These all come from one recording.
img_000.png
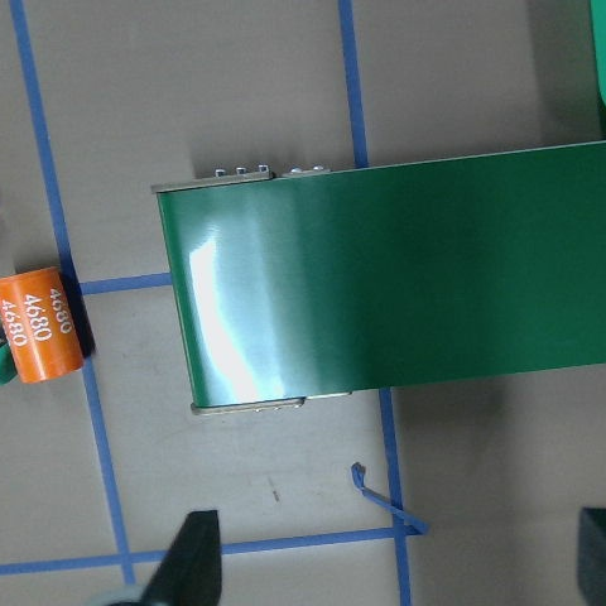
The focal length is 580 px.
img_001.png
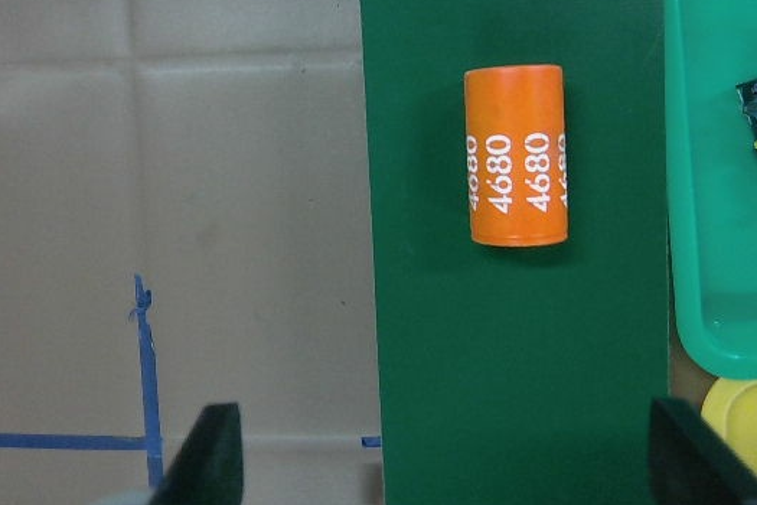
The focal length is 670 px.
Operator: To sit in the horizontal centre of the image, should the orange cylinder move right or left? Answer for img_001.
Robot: left
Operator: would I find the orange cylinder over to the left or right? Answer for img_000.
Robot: left
